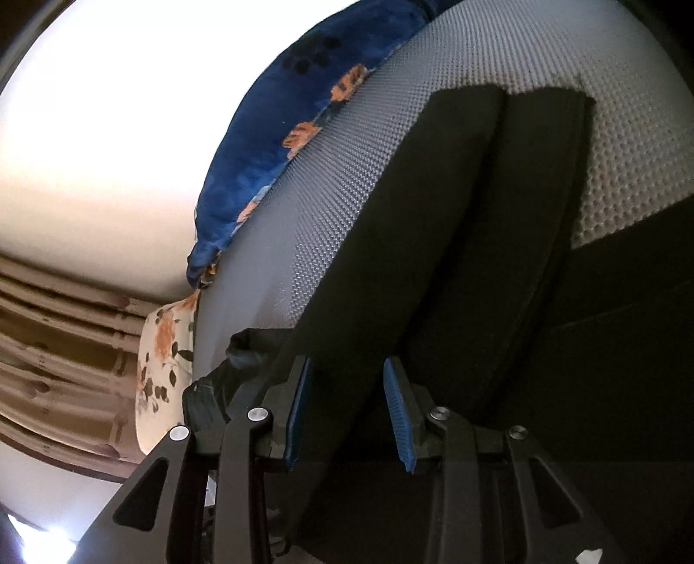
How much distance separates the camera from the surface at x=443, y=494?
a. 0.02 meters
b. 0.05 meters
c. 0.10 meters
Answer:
b
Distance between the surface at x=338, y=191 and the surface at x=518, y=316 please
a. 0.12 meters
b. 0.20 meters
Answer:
b
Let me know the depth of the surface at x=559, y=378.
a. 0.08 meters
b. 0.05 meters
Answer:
a
